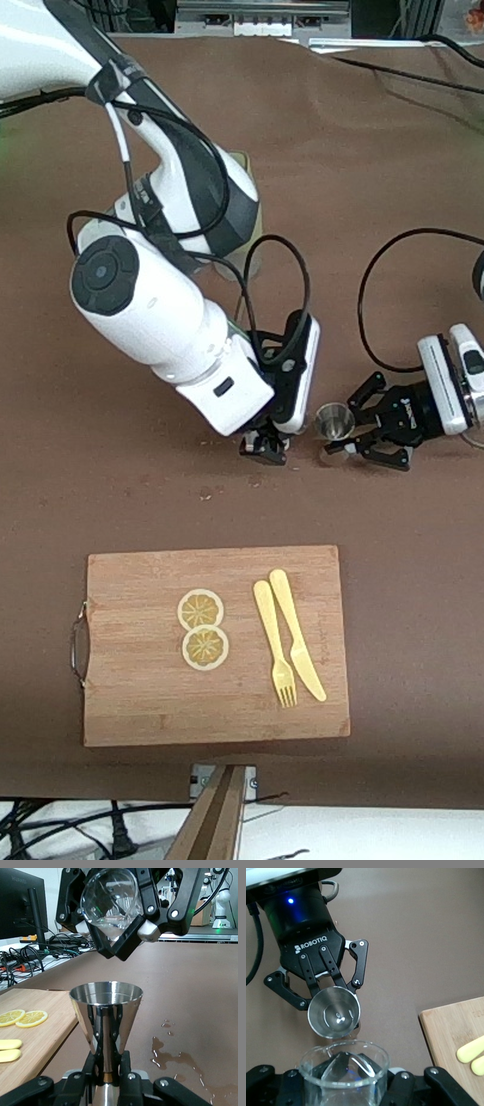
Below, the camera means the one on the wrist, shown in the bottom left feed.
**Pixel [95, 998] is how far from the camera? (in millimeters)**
approx. 140 millimeters

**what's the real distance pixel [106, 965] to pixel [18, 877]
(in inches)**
approx. 25.2 inches

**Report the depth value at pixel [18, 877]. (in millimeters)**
approx. 944 millimeters

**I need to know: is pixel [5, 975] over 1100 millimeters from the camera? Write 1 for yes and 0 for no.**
0

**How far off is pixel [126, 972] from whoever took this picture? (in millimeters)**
approx. 705 millimeters

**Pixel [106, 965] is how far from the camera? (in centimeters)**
approx. 80.4 centimeters

